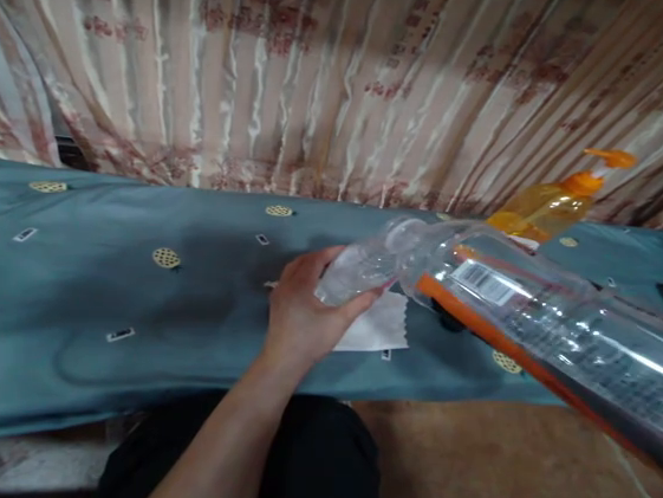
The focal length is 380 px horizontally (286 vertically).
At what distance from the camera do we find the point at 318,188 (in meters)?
0.99

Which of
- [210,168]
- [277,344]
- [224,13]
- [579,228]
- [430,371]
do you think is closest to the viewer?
[277,344]

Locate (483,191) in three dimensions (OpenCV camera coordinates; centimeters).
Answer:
(44.5, -22.7, 109.5)

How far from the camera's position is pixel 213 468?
0.26m

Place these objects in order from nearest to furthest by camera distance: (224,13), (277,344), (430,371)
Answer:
(277,344)
(430,371)
(224,13)

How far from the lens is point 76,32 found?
63.8 cm

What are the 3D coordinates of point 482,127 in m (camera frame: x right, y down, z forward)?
(0.361, -0.385, 0.868)

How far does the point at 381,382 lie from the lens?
1.420ft

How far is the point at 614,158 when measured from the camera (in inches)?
15.49

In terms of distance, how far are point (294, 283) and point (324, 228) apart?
0.857 feet

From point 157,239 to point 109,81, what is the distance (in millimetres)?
561

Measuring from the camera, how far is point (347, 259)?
368 millimetres

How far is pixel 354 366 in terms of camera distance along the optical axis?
43.2cm

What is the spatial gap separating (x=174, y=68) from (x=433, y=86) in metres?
0.59

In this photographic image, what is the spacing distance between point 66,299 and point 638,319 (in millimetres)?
466

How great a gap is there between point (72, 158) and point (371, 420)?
44.32 inches

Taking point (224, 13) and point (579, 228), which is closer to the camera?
point (224, 13)

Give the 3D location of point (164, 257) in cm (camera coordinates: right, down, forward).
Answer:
(-20.3, 1.2, 46.0)

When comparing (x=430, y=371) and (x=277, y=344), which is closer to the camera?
(x=277, y=344)

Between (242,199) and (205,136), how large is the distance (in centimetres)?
46.5

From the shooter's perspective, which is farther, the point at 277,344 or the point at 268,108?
the point at 268,108

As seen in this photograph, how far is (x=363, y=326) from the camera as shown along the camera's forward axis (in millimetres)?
473

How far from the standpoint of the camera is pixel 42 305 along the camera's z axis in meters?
0.38
